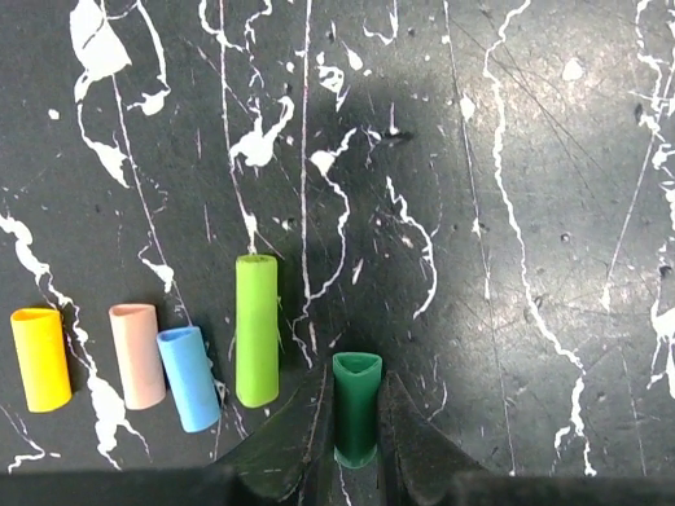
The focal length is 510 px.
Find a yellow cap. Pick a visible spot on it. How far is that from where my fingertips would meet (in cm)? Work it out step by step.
Where the fingertips would meet: pixel (357, 378), depth: about 14.9 cm
Yellow cap: pixel (38, 326), depth: about 14.7 cm
Ahead = object depth - fingertip depth = 14.7 - 14.9 = -0.2 cm
Right of the fingertips: about -9.4 cm
Down from the fingertips: about -1.5 cm
Distance = sqrt(ahead^2 + right^2 + down^2) = sqrt((-0.2)^2 + (-9.4)^2 + (-1.5)^2) = 9.5 cm
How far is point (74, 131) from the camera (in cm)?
13.8
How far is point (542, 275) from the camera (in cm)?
14.1
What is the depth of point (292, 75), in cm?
13.0
